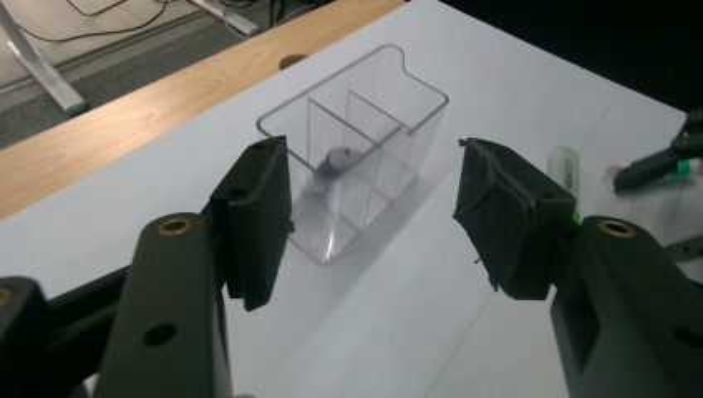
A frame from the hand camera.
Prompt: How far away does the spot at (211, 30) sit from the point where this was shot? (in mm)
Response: 1551mm

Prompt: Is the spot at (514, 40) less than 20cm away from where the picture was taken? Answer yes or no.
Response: no

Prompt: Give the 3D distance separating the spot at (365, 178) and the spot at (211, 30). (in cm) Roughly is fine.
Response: 164cm

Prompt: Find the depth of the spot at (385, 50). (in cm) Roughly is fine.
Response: 26cm

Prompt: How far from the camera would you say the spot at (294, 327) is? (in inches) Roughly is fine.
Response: 9in

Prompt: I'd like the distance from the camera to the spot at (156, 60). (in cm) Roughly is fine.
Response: 139cm

